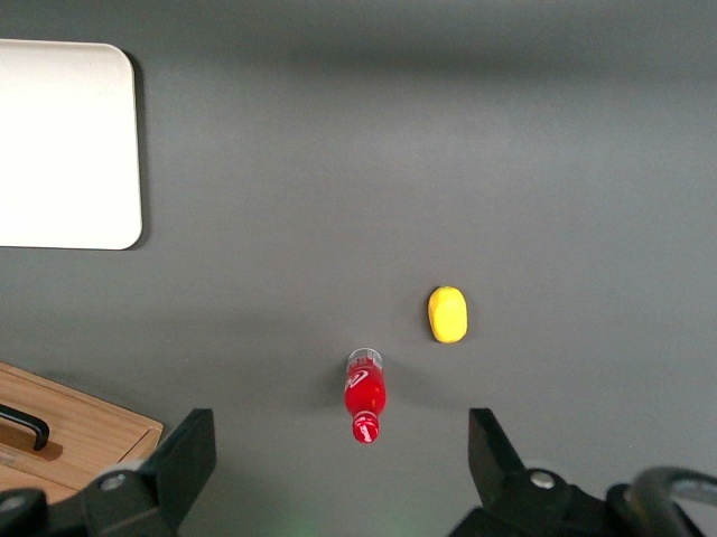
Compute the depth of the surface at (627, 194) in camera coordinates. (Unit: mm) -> Depth: 603 mm.
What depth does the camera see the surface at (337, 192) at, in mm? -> It's about 595 mm away.
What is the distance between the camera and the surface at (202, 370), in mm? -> It's about 638 mm away.
